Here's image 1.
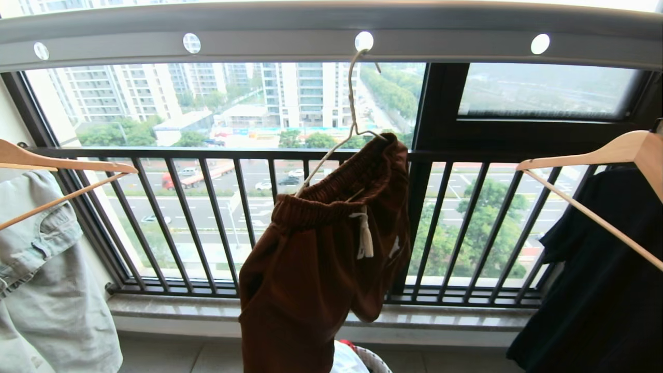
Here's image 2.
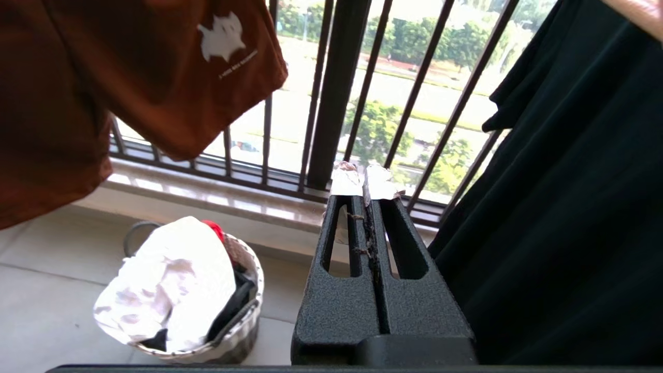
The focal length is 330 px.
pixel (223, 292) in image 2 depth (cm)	76.1
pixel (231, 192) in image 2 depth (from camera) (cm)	102.6
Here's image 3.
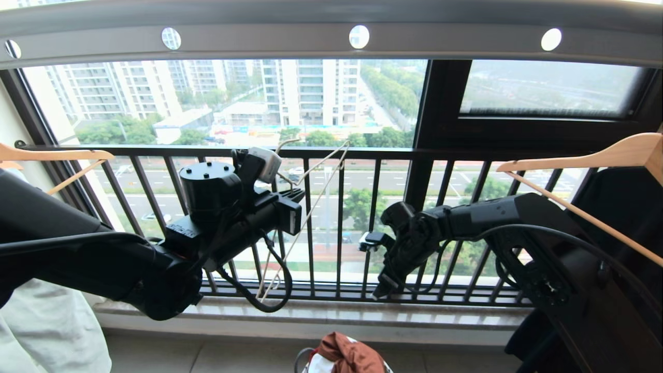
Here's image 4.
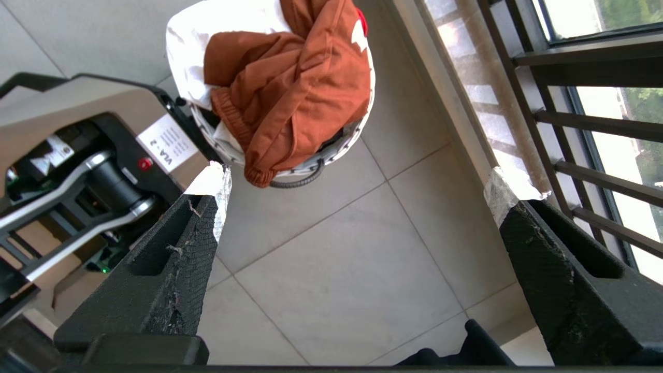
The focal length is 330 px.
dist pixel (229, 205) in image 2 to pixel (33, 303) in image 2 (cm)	62.9
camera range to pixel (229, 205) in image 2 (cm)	99.0
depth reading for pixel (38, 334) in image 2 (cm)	93.1
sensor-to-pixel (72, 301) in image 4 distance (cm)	81.7
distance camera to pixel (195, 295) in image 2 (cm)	74.9
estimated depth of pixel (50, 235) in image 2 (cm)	110.2
